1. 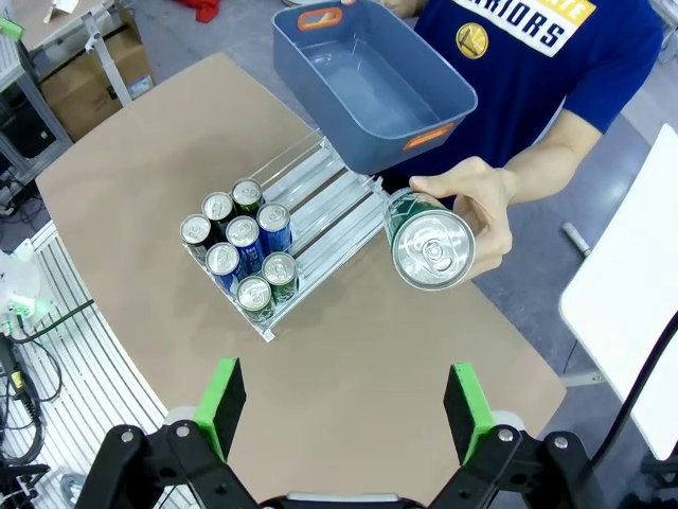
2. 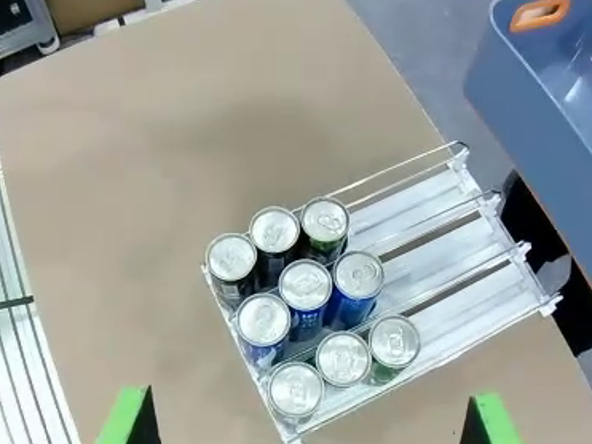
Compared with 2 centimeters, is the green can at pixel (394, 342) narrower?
No.
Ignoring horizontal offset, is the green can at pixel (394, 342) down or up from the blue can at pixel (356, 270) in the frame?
Down.
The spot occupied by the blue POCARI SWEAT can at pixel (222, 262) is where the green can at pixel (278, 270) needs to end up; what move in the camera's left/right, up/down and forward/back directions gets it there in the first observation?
8.5 centimeters left, then 1.3 centimeters up, then 0.5 centimeters back.
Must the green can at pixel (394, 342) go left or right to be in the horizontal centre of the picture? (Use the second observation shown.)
Left.
